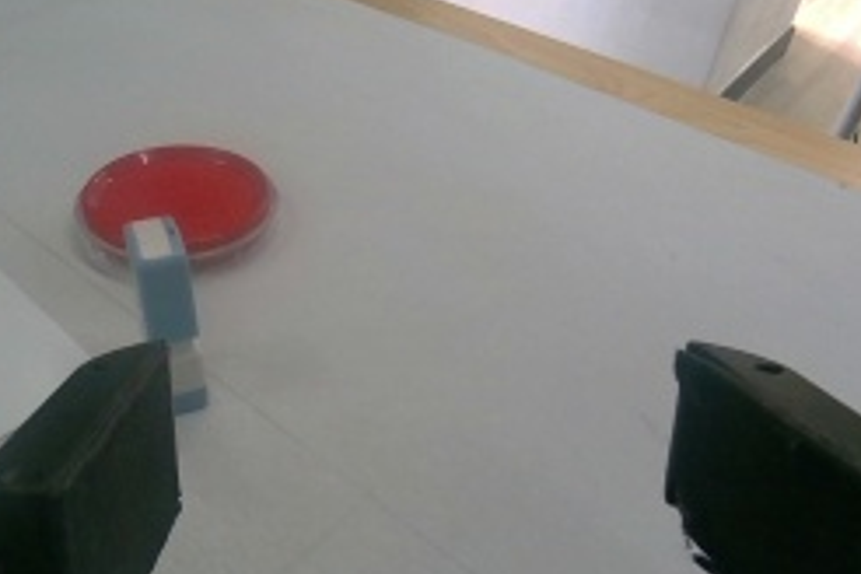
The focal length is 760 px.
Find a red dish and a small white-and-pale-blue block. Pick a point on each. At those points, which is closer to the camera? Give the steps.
Red dish: at (201, 183), depth ≈ 31.5 cm
Small white-and-pale-blue block: at (152, 236), depth ≈ 20.8 cm
Comparison: 20.8 < 31.5
Answer: small white-and-pale-blue block
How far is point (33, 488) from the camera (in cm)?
6.7
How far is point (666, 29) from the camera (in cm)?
150.7
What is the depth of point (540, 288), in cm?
29.5
